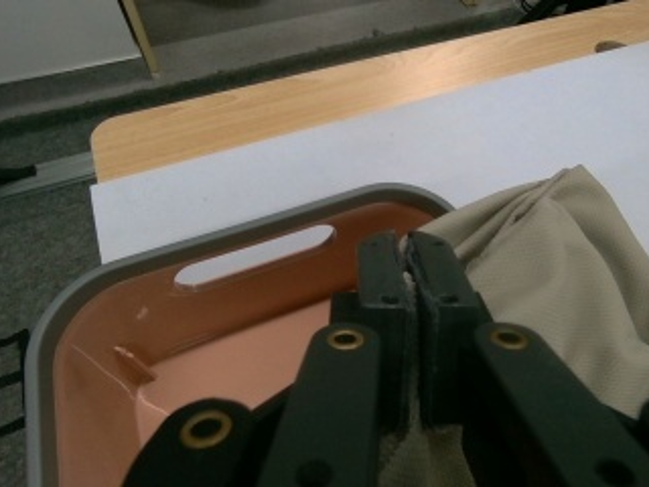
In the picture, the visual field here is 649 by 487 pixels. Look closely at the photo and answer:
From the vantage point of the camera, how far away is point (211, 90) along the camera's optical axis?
1.329 metres

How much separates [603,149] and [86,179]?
1.145 meters

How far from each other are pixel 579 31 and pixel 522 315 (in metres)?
0.527

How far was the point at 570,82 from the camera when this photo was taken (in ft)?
1.353

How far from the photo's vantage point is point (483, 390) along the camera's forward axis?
0.065m

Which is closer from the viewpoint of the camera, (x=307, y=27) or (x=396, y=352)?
(x=396, y=352)

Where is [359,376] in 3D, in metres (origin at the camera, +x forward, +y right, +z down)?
(0.063, 0.005, 0.019)

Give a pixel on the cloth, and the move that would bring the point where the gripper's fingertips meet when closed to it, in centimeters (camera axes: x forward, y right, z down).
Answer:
(574, 295), offset (1.3, 5.8, 0.8)

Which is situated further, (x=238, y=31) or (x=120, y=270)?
(x=238, y=31)

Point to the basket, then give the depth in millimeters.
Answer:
[128,295], 210 millimeters

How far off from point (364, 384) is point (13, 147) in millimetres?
1433

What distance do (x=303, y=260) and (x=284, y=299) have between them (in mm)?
33

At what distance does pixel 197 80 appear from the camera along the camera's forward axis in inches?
53.18

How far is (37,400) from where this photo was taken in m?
0.166

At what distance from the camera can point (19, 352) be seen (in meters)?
0.906

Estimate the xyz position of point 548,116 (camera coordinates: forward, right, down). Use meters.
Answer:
(0.385, 0.203, -0.115)

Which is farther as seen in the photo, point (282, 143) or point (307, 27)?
point (307, 27)

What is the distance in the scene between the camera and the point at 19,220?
107.6 centimetres

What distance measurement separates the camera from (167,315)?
0.235m
